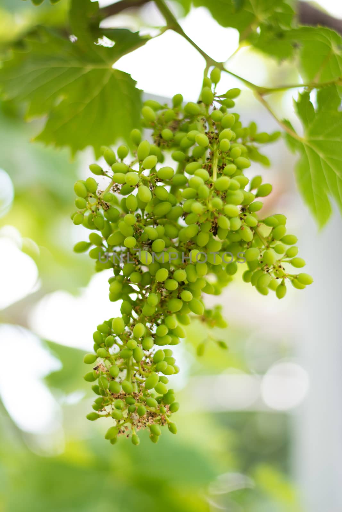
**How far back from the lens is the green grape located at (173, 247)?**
11.0 in.

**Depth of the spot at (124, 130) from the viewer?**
13.9 in.

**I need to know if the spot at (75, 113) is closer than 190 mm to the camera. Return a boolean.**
False

